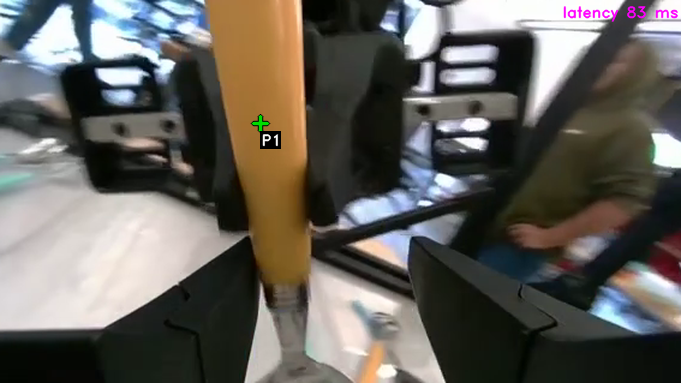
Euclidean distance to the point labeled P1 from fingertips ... 49 mm
